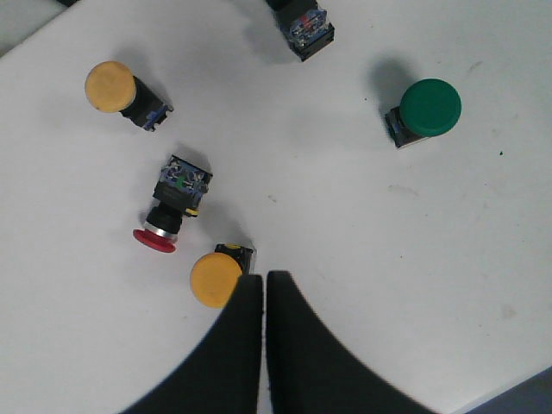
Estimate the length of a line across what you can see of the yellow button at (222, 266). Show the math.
Physical size ≈ 5.5 cm
Edge pixels: (198, 300), (238, 245)
Size in pixels = √((238 − 198)² + (300 − 245)²) = 68 px
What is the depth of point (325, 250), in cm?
36.9
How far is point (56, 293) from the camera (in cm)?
40.8
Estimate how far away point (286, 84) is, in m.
0.376
